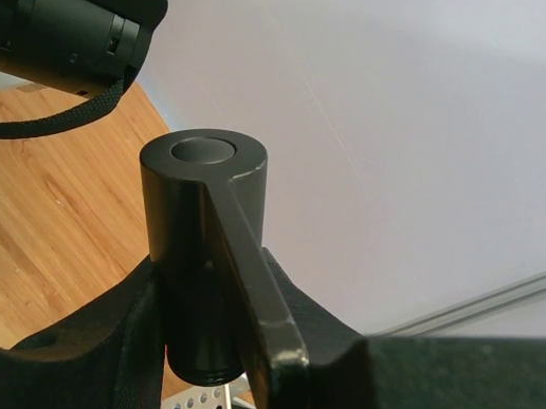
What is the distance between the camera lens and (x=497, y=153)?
0.767 meters

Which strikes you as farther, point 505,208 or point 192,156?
point 505,208

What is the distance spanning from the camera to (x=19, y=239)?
367mm

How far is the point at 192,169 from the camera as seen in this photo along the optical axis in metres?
0.097

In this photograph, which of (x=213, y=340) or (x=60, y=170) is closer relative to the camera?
(x=213, y=340)

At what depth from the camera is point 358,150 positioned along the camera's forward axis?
0.775 metres

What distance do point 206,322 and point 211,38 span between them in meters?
0.674

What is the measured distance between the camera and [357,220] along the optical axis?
32.55 inches

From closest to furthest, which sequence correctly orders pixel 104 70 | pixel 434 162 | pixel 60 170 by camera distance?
pixel 104 70, pixel 60 170, pixel 434 162

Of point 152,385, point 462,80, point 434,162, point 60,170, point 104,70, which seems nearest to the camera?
point 152,385

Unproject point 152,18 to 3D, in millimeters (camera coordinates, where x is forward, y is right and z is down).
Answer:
(176, -48, -74)

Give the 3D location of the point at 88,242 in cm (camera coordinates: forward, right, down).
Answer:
(44.4, -18.6, 3.8)

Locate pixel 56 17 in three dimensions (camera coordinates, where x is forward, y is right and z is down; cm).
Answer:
(15.5, -7.8, -6.7)

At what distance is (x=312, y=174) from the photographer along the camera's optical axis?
796mm

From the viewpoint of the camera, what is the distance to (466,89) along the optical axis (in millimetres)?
728

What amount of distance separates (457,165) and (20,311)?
2.235ft

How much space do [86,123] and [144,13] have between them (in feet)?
0.169

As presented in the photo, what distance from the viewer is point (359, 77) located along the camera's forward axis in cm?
72.7

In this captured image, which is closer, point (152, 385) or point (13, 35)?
point (152, 385)

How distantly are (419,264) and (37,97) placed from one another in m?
0.685

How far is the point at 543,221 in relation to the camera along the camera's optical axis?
2.660 ft

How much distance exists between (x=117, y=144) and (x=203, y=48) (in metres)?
0.235

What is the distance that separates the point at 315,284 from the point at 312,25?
1.533ft
